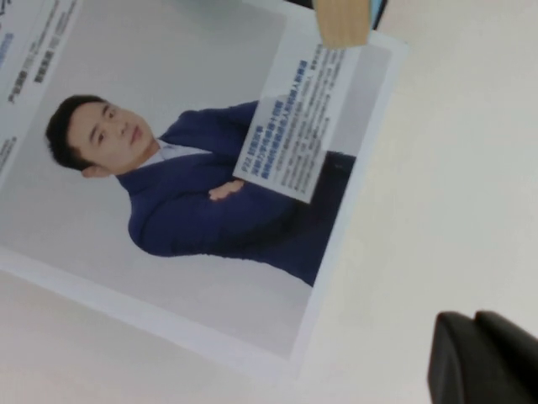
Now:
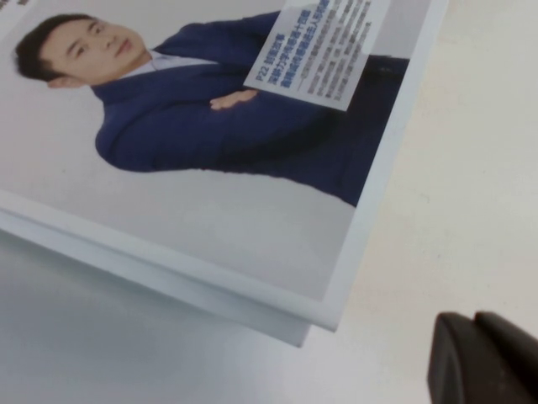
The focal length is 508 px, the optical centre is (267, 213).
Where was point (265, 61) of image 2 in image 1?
[248, 153]
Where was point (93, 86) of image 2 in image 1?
[118, 175]
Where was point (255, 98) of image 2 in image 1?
[242, 188]
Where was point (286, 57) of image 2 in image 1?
[264, 149]
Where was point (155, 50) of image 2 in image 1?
[161, 138]
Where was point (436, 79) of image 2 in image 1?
[383, 129]
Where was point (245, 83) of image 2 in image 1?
[234, 174]
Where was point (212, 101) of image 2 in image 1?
[210, 192]
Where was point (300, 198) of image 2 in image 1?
[275, 277]
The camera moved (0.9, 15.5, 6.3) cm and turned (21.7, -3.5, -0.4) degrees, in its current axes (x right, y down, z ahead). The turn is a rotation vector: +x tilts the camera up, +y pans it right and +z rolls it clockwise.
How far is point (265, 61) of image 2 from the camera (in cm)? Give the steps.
Match in image 1: (248, 153)
Lens distortion: small
Without the rotation = (248, 153) rotated by (-21.7, 3.5, 0.4) degrees = (279, 349)
Shift in y = 349 - 61 = 288 px
Pixels from centre = 349 - 213 = 136 px
Depth = (focal length * move down - pixels from centre * move ahead) / shift = (508 * 15.5 - 136 * 6.3) / 288 = (7874 - 856.8) / 288 = 7017.2 / 288 = 24.4 cm
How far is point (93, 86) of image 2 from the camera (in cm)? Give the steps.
Match in image 1: (118, 175)
Lens distortion: small
Without the rotation = (118, 175) rotated by (-21.7, 3.5, 0.4) degrees = (145, 370)
Shift in y = 370 - 86 = 284 px
Pixels from centre = 370 - 213 = 157 px
Depth = (focal length * move down - pixels from centre * move ahead) / shift = (508 * 15.5 - 157 * 6.3) / 284 = (7874 - 989.1) / 284 = 6884.9 / 284 = 24.2 cm
